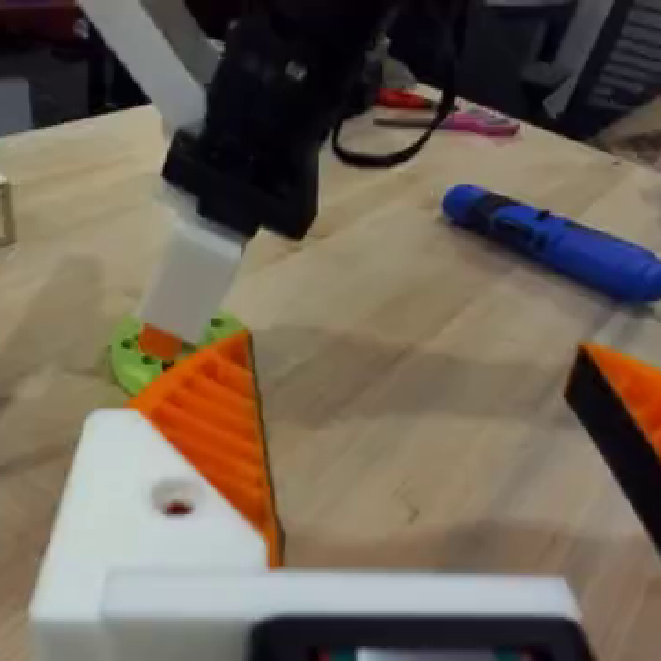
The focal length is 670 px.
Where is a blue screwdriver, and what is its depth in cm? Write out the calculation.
Location: (610, 265)
Edge pixels: (560, 272), (581, 225)
Span in pixels = √((581 - 560)² + (272 - 225)²) = 51 px
Real span ≈ 4.3 cm
Distance from the camera = focal length · real span / span in pixels = 670 · 4.3 / 51 = 56.5 cm
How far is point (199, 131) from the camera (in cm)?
27.3
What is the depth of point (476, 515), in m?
0.366
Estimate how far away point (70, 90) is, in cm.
316.1
